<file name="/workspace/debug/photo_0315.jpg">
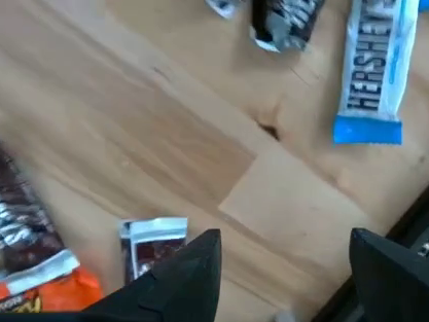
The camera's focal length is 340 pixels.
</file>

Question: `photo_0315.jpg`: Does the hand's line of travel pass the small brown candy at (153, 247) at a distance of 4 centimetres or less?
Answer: No

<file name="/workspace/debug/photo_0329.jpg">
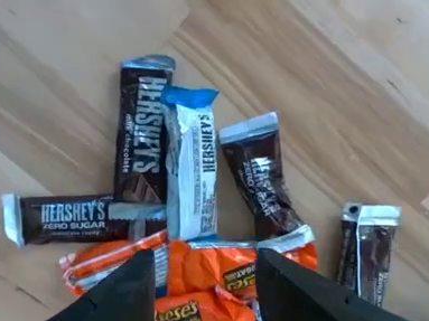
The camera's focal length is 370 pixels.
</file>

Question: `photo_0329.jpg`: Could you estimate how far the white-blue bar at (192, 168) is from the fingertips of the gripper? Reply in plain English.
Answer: The gap from the gripper tips to the white-blue bar at (192, 168) is around 8.6 centimetres.

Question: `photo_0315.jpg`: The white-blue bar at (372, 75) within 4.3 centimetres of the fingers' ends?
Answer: No

